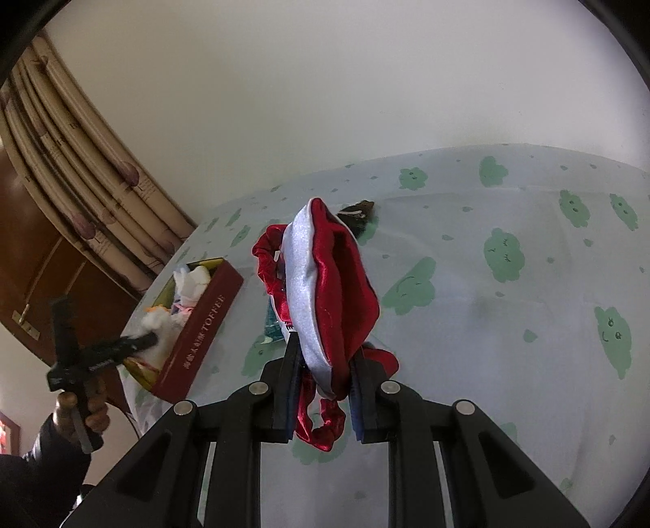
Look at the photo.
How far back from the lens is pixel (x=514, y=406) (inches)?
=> 4.5 inches.
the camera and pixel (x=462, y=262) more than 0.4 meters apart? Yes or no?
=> no
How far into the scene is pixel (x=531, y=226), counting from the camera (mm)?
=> The camera is 189 millimeters from pixel (x=531, y=226).
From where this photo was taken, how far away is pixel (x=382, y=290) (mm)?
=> The camera is 243 millimeters from pixel (x=382, y=290).
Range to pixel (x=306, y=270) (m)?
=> Around 0.078 meters.
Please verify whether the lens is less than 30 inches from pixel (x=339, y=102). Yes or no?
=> yes
